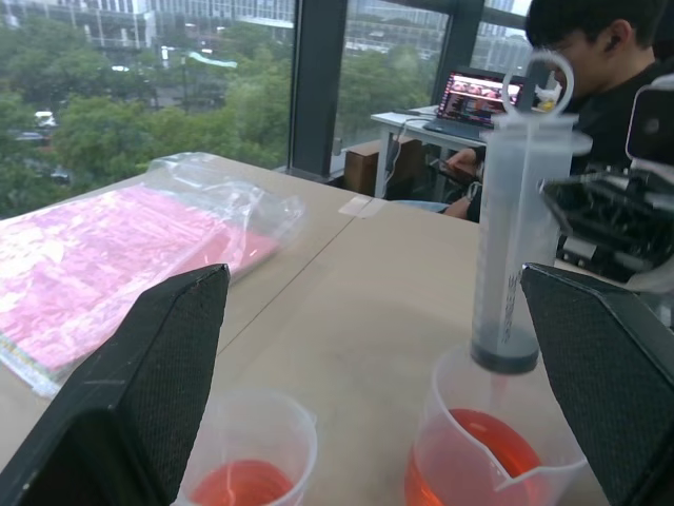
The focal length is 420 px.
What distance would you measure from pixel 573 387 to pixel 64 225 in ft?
1.858

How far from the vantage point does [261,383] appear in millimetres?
344

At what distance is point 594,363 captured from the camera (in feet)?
0.239

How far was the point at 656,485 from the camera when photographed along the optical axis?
2.34 inches

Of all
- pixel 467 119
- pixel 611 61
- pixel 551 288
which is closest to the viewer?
pixel 551 288

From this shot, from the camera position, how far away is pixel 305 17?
3.682 ft

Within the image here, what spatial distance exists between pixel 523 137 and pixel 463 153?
0.785 m

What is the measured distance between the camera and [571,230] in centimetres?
20.1

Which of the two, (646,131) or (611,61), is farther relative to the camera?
(611,61)

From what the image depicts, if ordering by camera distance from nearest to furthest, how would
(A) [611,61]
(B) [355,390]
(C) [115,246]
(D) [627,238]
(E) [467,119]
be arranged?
(D) [627,238] < (B) [355,390] < (C) [115,246] < (A) [611,61] < (E) [467,119]

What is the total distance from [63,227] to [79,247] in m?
0.058

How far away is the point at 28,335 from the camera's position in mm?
345

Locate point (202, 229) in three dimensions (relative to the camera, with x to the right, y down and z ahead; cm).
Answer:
(-16.2, -3.0, 50.5)

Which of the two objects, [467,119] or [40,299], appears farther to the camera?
[467,119]

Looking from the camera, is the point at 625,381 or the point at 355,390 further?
the point at 355,390

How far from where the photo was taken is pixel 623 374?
0.216 ft

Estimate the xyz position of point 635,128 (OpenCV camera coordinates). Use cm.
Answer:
(15.9, -6.7, 21.7)

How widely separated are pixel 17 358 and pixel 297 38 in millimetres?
1090

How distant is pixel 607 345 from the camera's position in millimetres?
70

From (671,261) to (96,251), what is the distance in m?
0.499

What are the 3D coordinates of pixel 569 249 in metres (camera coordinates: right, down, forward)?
(0.122, -0.003, 0.216)

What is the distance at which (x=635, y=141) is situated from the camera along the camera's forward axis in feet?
0.713

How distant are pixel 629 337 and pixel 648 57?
1.041 metres
